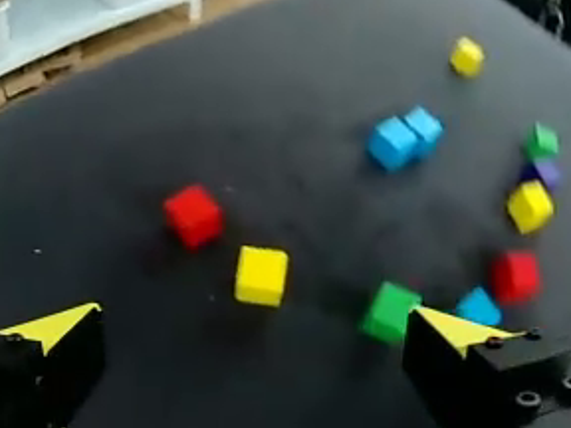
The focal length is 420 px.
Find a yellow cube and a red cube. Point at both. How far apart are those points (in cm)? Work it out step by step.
Yellow cube: pixel (262, 268), depth ≈ 27.4 cm
Red cube: pixel (191, 211), depth ≈ 29.9 cm
Gap in the image plane ≈ 6.2 cm
Depth gap = 29.9 − 27.4 = 2.5 cm
Total distance = √(gap in the image plane² + depth gap²) = √(6.2² + 2.5²) = 6.7 cm
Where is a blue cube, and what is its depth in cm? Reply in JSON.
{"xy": [395, 141], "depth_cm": 35.9}
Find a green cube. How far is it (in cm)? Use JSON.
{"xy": [385, 323], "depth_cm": 25.1}
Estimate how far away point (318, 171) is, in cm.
36.9
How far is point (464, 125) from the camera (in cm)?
42.6
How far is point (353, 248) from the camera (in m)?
0.320
